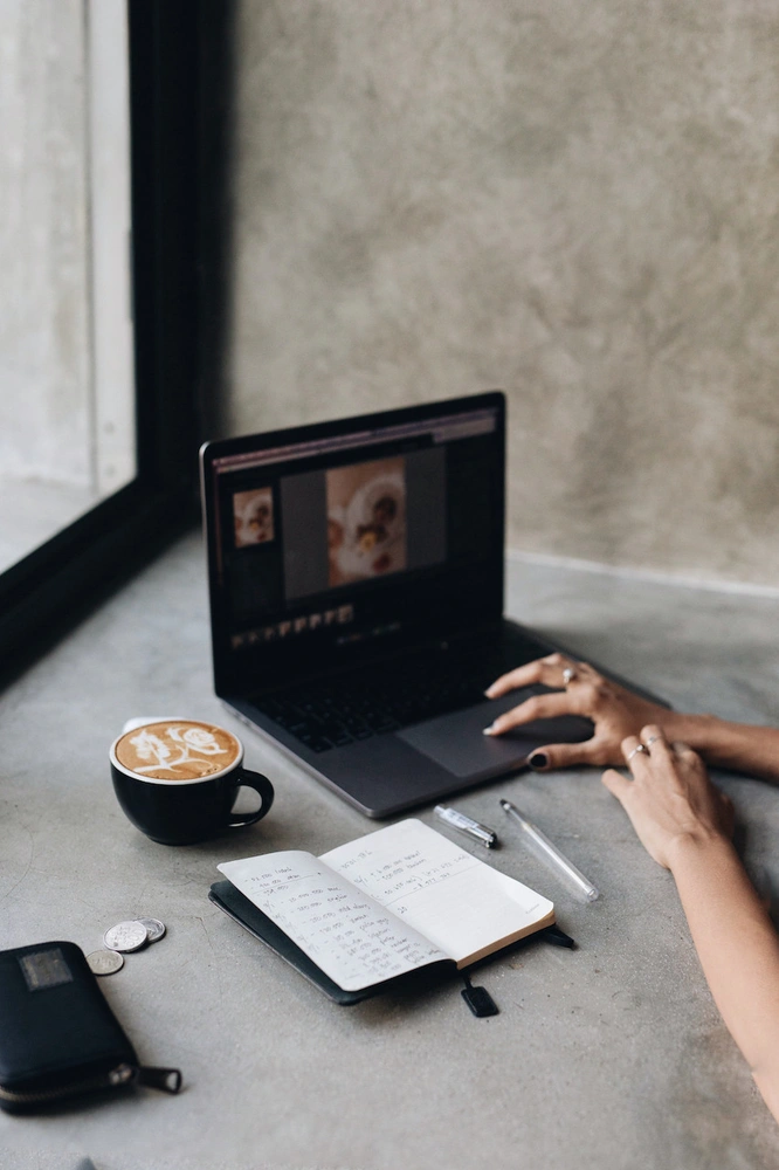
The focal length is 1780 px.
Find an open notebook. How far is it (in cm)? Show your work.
Position in the image: (380, 907)
Edge pixels: (212, 900), (553, 909)
Apparent size = sqrt((553 - 212)^2 + (909 - 900)^2) = 341 px
Real size ≈ 21.9 cm
Depth = focal length * real size / apparent size = 1780 * 21.9 / 341 = 114.3 cm
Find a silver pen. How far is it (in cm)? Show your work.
Position in the image: (551, 853)
Edge pixels: (501, 800), (594, 900)
Apparent size = sqrt((594 - 501)^2 + (900 - 800)^2) = 137 px
Real size ≈ 9.4 cm
Depth = focal length * real size / apparent size = 1780 * 9.4 / 137 = 122.1 cm
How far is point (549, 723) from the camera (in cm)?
138.3
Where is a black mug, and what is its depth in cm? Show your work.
Position in the image: (176, 784)
Edge pixels: (110, 755), (269, 810)
Apparent size = sqrt((269 - 110)^2 + (810 - 755)^2) = 168 px
Real size ≈ 11.3 cm
Depth = focal length * real size / apparent size = 1780 * 11.3 / 168 = 119.7 cm
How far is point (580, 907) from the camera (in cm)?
117.2
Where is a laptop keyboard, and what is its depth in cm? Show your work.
Position in the image: (383, 699)
Edge pixels: (275, 722), (516, 663)
Apparent size = sqrt((516 - 275)^2 + (722 - 663)^2) = 248 px
Real size ≈ 19.6 cm
Depth = focal length * real size / apparent size = 1780 * 19.6 / 248 = 140.7 cm
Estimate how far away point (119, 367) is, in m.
1.82
